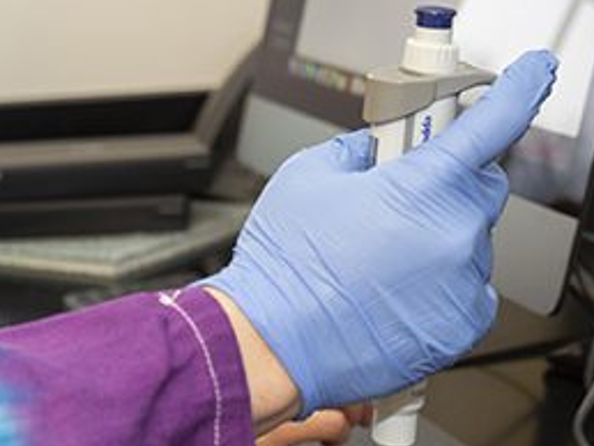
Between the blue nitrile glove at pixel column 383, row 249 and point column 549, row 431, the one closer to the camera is the blue nitrile glove at pixel column 383, row 249.
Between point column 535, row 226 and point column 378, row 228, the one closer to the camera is point column 378, row 228.
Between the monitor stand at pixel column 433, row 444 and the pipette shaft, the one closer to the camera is the pipette shaft.
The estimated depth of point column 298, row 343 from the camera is 0.968m.
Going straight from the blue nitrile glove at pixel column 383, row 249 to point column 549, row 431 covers 0.379m.
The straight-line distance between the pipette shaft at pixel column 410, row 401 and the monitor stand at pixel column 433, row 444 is 0.289m.
